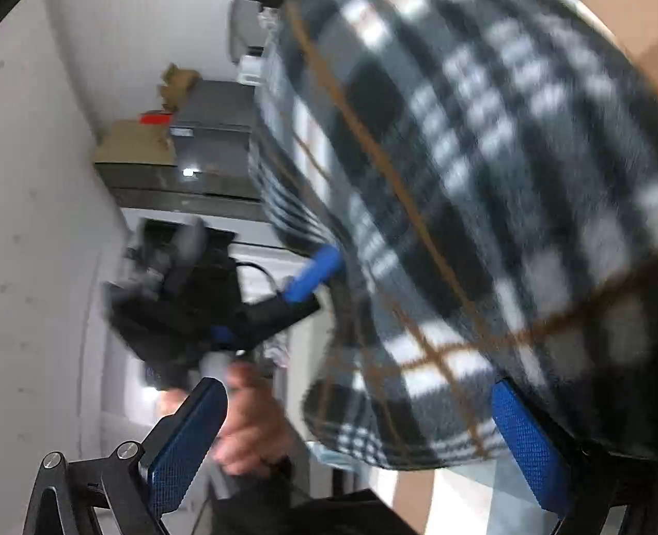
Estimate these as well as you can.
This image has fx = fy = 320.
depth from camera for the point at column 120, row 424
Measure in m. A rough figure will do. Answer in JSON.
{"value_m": 2.9}
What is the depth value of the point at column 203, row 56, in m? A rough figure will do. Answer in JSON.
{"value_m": 1.7}
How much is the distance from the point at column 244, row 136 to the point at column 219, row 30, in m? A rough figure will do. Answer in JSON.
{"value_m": 0.7}
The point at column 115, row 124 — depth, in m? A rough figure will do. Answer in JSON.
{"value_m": 2.2}
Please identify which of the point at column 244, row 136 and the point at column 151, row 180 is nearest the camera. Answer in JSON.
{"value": "point at column 244, row 136"}
